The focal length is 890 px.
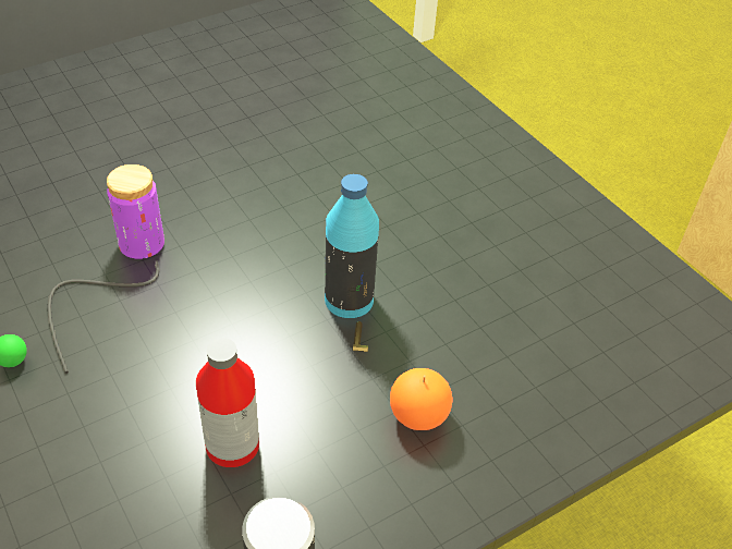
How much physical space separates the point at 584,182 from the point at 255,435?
0.665 m

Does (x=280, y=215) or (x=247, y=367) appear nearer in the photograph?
(x=247, y=367)

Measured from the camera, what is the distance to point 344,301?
1122 mm

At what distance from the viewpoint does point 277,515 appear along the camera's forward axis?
0.815 m

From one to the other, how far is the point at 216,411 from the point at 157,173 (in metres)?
0.533

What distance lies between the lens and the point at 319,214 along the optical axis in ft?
4.196

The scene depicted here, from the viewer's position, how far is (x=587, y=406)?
1.067m

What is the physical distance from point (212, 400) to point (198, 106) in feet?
2.262

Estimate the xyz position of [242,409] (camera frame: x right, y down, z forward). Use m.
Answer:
(-0.128, 0.139, 0.916)

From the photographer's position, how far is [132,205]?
1.124 metres

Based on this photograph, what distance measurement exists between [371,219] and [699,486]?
1180 mm

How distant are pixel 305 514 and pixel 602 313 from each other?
21.04 inches

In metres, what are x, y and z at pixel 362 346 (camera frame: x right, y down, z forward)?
(-0.005, 0.090, 1.104)

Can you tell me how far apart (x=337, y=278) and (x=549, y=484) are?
0.344 metres

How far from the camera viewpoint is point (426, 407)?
0.988 m

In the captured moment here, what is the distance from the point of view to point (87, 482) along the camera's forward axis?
37.94 inches

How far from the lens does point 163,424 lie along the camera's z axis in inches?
40.16

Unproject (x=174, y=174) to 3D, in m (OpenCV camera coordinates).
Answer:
(-0.287, -0.150, 1.325)

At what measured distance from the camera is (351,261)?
1071 millimetres
